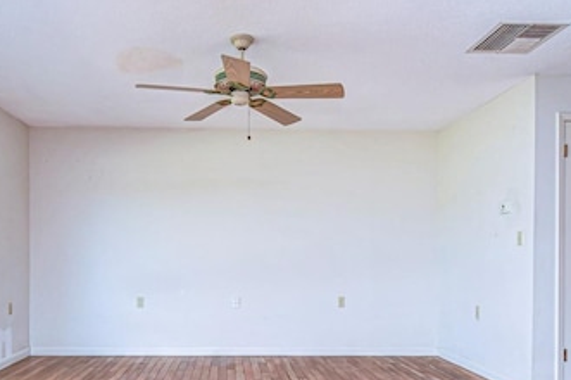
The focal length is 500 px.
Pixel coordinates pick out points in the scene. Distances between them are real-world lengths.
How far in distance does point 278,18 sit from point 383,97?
1.81 metres

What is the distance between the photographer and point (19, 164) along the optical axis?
16.4 feet

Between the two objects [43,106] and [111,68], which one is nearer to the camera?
[111,68]

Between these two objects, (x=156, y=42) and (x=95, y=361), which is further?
(x=95, y=361)

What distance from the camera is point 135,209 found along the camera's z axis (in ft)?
17.5

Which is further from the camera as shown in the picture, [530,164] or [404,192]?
[404,192]

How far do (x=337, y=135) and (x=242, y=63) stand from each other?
301cm

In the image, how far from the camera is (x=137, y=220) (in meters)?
5.31

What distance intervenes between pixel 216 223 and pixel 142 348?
1565 mm

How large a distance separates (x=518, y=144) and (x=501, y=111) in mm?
414

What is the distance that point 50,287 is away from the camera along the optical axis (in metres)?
5.12

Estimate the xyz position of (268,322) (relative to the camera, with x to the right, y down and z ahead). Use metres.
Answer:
(-0.20, 1.45, 5.35)

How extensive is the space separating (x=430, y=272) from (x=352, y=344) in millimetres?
1176

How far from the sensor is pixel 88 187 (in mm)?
5273

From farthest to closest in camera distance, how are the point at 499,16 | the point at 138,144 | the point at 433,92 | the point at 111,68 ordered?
1. the point at 138,144
2. the point at 433,92
3. the point at 111,68
4. the point at 499,16

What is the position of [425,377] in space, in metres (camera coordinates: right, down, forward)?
(1.23, 1.68, 4.46)

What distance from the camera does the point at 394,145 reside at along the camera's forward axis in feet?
18.9

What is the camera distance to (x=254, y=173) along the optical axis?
5.52 meters

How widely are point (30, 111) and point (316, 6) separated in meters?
3.21

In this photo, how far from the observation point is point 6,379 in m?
3.99

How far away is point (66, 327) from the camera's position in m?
5.09

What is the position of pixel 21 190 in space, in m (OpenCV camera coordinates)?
(-2.76, 0.01, 5.01)

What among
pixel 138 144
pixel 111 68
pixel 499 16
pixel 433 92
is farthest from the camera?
pixel 138 144
